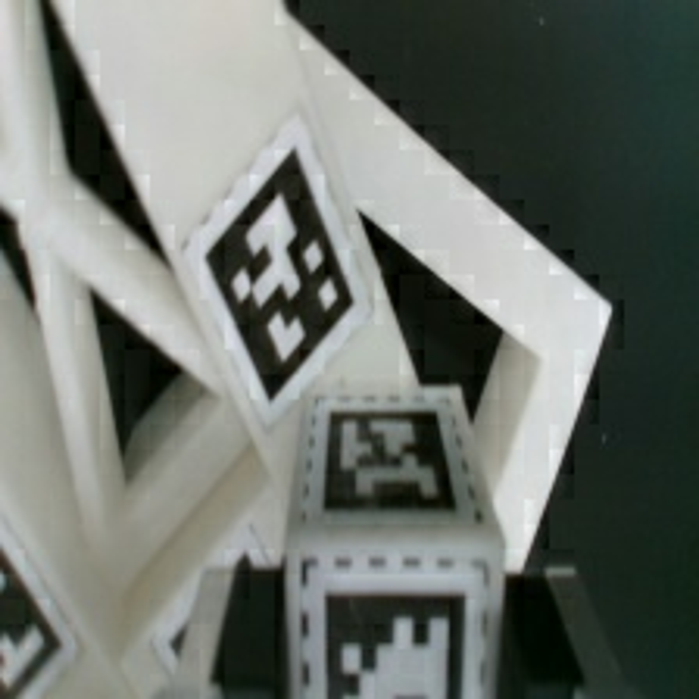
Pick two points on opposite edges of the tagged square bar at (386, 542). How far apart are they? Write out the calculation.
Physical span ≈ 2.9 cm
Endpoints: (288, 542), (500, 542)
Apparent span = 500 - 288 = 212 px
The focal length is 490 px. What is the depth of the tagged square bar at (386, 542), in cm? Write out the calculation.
Depth = focal length * physical span / apparent span = 490 * 2.9 / 212 = 6.7 cm
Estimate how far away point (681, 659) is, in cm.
25.9
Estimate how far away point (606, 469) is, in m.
0.23
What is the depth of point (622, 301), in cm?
21.5
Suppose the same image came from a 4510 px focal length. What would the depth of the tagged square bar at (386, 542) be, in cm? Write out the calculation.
Depth = focal length * physical span / apparent span = 4510 * 2.9 / 212 = 61.7 cm
